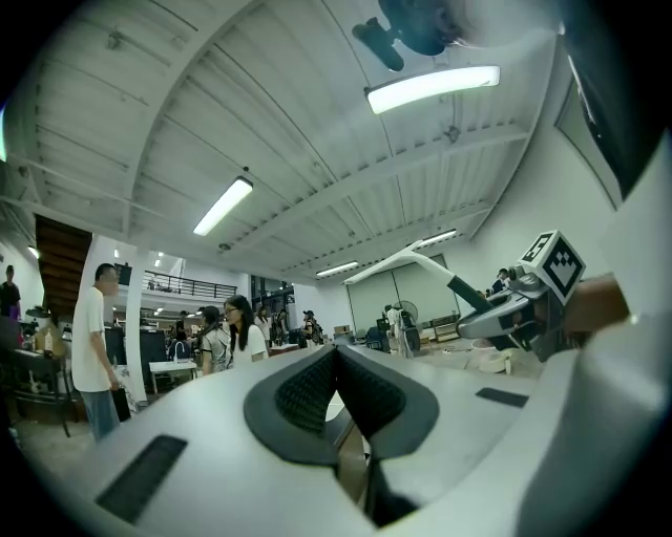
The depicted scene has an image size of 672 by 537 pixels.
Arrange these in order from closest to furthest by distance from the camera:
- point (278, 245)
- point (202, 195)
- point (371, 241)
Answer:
point (202, 195)
point (278, 245)
point (371, 241)

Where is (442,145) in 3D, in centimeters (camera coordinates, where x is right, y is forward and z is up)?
(119.5, 131.5, 138.3)

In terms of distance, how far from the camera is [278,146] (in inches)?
50.53

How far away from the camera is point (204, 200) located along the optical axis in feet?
5.41

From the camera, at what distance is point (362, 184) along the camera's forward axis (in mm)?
1755

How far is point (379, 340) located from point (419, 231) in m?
3.39

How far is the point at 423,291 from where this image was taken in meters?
4.67

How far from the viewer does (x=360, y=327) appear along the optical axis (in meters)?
5.04

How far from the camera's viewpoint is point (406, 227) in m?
3.30

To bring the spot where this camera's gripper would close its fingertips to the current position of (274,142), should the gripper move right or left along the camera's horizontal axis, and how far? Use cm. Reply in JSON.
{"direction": "left", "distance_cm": 59.6}

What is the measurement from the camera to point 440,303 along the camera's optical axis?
14.462ft

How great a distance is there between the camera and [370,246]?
367.4 centimetres

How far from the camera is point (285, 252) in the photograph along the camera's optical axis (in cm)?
356.0

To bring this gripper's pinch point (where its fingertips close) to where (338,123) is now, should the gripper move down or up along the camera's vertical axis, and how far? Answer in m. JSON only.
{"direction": "up", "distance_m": 1.401}

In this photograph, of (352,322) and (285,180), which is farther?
(352,322)

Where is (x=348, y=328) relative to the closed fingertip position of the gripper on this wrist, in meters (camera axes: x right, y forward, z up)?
(0.389, 4.927, -1.961)

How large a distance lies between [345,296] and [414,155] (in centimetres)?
441.6

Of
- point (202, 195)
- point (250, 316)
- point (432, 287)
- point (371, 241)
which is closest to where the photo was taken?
point (250, 316)

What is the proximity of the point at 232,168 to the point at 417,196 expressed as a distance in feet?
8.90

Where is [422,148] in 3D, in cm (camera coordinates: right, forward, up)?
(98.8, 142.5, 137.1)

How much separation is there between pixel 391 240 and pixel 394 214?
2.454ft

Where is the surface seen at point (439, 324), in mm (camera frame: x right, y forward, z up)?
(3125, 4160, -1717)

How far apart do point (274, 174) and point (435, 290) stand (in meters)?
5.16

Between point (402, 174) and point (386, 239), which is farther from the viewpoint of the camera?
point (386, 239)

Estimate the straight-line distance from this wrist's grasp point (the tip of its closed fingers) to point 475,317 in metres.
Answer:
0.20

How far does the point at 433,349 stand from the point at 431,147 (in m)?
4.33

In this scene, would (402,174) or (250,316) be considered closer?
(250,316)
